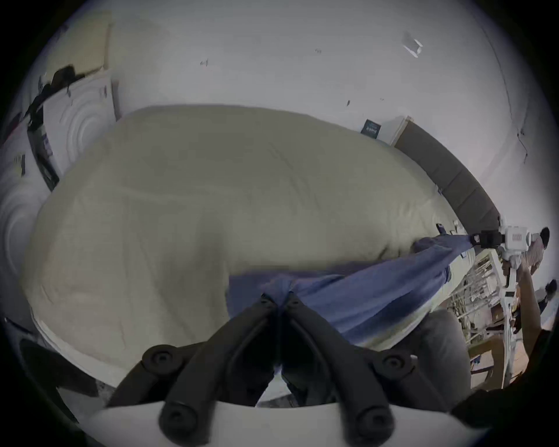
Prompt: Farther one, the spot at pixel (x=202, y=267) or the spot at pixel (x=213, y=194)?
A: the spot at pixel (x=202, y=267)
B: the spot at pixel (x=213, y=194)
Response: B

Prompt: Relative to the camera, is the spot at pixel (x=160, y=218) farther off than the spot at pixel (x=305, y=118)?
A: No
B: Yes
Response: A

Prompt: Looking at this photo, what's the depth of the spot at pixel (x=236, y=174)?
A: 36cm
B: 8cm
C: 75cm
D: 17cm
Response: A

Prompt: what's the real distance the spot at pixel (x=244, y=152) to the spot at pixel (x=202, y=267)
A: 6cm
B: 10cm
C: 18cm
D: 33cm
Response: D

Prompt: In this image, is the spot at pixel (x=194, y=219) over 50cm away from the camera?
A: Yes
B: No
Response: B

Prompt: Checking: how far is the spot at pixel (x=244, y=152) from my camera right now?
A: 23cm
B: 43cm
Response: B

